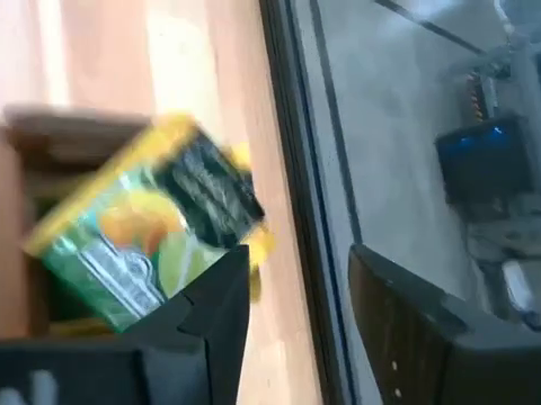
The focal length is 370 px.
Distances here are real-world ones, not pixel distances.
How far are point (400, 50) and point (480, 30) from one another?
39.02 inches

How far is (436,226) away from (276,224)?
2.170 m

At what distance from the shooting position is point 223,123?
0.245 meters

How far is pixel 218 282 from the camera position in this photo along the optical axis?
3.07 inches

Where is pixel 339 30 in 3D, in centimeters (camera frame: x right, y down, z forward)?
(35.1, -87.4, 185.9)

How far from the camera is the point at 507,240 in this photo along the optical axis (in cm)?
248.9

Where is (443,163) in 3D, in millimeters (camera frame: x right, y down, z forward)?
(1100, -248, 2365)

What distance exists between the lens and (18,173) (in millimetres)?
128

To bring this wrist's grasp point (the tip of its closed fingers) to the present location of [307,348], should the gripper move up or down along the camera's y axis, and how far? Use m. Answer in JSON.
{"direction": "down", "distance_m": 0.087}

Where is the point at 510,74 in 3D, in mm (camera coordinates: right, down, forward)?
(1544, -825, 2396)

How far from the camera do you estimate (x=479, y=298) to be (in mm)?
2438

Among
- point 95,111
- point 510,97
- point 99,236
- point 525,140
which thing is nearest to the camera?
point 99,236

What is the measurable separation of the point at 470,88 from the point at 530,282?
142.8 cm

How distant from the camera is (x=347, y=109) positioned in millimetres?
1778

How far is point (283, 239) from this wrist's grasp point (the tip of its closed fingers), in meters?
0.156

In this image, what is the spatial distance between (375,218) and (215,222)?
5.696 feet

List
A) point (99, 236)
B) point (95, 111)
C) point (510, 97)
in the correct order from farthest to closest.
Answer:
point (510, 97) > point (95, 111) > point (99, 236)

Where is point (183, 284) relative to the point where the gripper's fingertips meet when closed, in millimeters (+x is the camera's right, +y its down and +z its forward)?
(-40, 14, 30)

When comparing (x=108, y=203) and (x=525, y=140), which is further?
(x=525, y=140)

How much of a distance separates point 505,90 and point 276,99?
2741 mm

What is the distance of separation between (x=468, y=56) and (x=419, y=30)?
0.638 meters

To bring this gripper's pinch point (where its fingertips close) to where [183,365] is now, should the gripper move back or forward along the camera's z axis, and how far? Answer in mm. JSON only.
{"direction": "back", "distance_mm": 56}

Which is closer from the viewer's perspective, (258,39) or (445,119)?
(258,39)

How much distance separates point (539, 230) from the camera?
2393 millimetres

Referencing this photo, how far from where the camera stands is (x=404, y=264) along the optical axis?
6.242ft

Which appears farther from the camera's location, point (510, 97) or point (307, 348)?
point (510, 97)

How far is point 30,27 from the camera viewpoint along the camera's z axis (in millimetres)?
171
